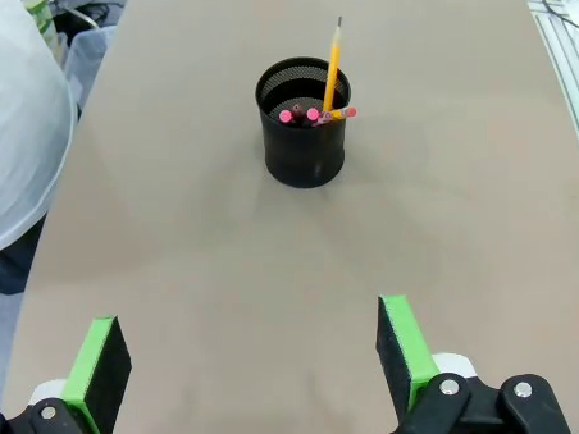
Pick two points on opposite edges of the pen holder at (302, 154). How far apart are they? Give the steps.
Real size ~ 12.5 cm
Edge pixels: (293, 59), (312, 187)
Size in the image = sqrt((312 - 293)**2 + (187 - 59)**2) = 129 px
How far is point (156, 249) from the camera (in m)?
0.447
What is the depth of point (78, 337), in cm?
41.1
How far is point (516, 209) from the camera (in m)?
0.417
